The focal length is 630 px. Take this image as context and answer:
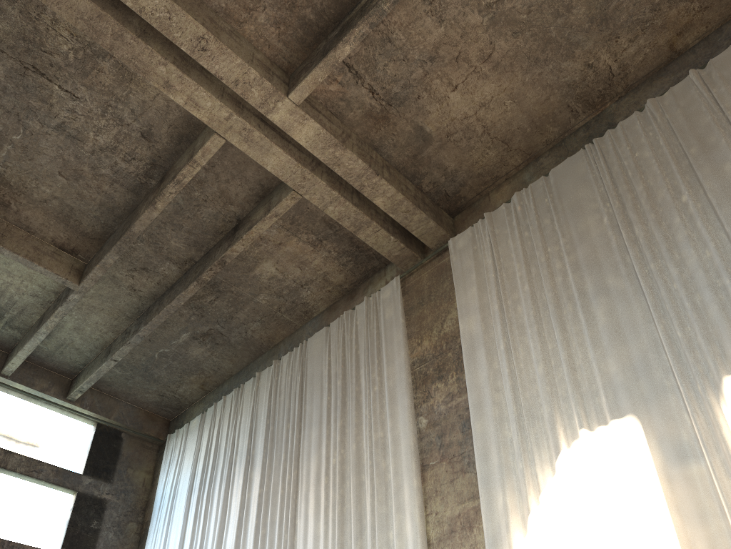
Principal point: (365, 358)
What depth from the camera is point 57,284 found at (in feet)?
39.4

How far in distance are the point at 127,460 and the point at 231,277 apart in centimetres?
590

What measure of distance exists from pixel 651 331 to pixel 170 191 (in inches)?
279

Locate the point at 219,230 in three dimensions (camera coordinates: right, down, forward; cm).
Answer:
(-255, -225, 1097)

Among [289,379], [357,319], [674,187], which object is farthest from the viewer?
[289,379]

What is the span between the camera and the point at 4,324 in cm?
1290

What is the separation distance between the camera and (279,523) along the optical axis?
10.3m

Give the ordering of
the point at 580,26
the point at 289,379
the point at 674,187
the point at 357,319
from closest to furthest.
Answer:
1. the point at 674,187
2. the point at 580,26
3. the point at 357,319
4. the point at 289,379

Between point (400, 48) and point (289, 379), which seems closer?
point (400, 48)

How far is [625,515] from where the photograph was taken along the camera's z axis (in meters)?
6.23

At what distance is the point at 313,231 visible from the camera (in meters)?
11.0

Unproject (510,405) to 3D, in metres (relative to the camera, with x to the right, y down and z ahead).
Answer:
(1.82, 0.58, 7.84)

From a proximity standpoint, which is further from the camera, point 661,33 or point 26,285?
point 26,285

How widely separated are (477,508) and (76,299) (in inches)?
325

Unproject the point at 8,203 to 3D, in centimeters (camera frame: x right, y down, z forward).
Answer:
(-594, -260, 1046)

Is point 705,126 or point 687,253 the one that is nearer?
point 687,253

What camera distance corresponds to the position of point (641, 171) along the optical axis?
800cm

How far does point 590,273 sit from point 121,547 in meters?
11.5

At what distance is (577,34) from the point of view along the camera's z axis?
328 inches

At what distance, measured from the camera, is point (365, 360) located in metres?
10.5

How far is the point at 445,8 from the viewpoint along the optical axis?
26.4 feet

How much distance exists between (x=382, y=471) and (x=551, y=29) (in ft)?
21.1

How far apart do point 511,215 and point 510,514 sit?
459cm
